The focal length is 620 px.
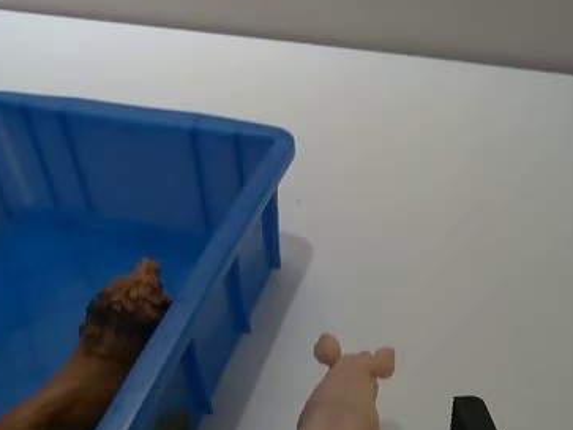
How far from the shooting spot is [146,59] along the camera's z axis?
1.754 feet

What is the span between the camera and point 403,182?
0.391m

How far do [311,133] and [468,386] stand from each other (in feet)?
0.734

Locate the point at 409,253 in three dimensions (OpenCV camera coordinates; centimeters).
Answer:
(6.8, 2.1, 33.9)

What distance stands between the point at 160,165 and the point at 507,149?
23.2cm

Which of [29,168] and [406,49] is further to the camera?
[406,49]

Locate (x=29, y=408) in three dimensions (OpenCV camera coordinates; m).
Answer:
(-0.085, 0.064, 0.203)

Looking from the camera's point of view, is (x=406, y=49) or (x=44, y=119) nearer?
(x=44, y=119)

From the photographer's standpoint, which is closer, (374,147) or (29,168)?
(29,168)

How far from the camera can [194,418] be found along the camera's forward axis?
25.1cm

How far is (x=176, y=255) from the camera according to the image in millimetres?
339

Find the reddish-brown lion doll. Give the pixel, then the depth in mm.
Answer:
(82, 392), 210 mm

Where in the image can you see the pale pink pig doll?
(337, 429)

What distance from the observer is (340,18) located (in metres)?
0.538

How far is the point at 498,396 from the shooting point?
0.864 feet

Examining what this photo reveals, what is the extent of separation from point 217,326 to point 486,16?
36.9 centimetres

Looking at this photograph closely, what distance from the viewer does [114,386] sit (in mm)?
216

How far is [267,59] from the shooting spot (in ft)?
1.734

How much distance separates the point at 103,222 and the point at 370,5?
0.972ft
